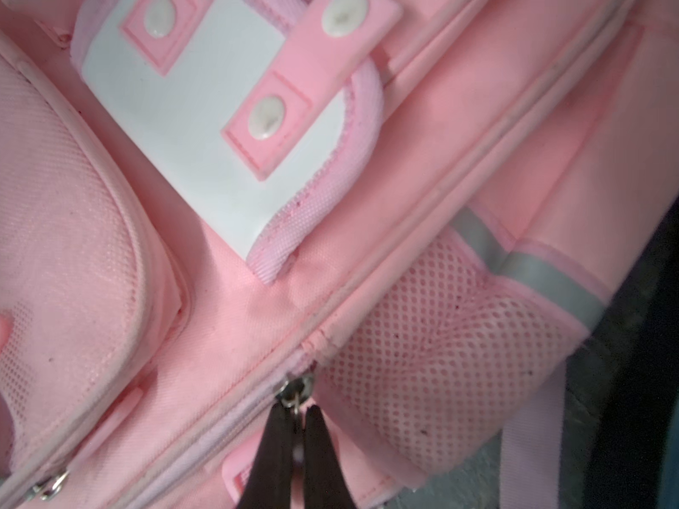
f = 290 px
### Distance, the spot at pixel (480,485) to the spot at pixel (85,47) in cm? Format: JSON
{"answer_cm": 26.1}

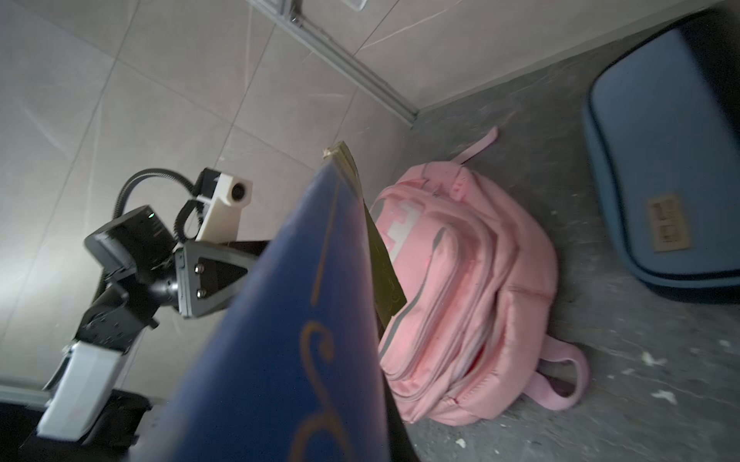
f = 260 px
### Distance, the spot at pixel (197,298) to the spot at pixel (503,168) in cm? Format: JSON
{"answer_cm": 44.2}

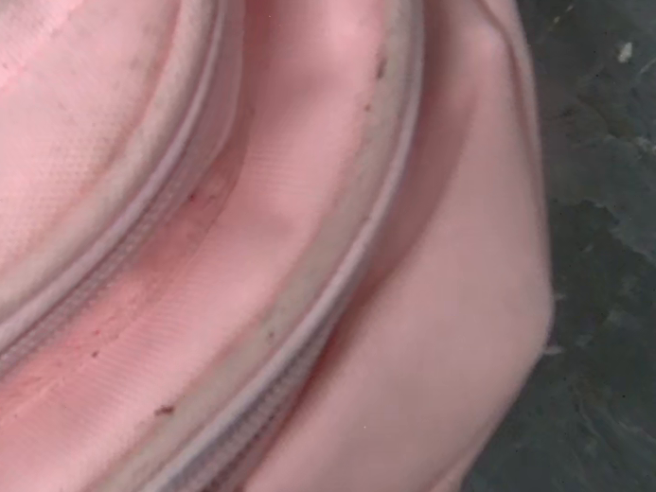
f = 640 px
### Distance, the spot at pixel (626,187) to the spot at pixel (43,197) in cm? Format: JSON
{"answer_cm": 17.0}

